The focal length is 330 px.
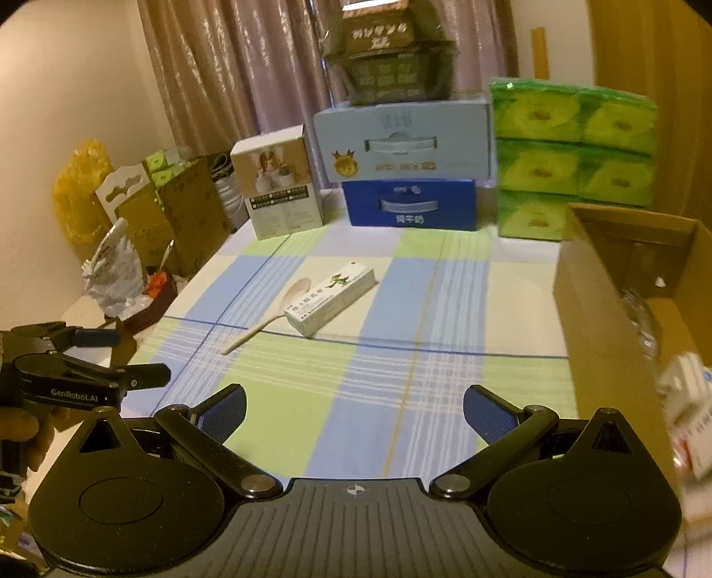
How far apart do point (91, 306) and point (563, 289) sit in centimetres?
163.2

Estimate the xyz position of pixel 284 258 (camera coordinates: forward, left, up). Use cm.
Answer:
(56.4, 12.1, 8.6)

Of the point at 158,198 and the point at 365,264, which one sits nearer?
the point at 365,264

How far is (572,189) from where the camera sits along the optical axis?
398 millimetres

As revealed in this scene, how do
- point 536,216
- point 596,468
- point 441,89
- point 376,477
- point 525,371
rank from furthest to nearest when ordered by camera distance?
point 536,216 → point 441,89 → point 525,371 → point 376,477 → point 596,468

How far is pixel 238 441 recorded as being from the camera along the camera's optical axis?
0.311 meters

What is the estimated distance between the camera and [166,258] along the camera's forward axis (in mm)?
1099

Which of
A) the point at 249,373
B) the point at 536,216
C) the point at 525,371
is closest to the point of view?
the point at 525,371

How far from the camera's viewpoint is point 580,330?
0.272m

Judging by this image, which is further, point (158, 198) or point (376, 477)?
point (158, 198)

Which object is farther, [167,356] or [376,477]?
[167,356]

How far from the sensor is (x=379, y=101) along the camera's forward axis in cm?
44.6

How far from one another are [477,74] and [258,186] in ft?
3.728

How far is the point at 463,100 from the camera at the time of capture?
40.6 cm

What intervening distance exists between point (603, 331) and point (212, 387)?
413 mm

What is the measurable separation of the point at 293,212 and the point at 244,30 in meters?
1.302

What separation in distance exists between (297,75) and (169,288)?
1.083 m

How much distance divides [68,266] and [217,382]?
150.2 cm

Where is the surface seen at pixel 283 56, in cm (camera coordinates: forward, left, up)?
(119.1, 32.9, 115.9)

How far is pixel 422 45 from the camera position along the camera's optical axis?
0.356 m

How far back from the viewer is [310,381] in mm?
359

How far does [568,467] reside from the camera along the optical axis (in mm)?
54

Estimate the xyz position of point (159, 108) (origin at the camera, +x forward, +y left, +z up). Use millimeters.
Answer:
(1442, 1138, 1165)
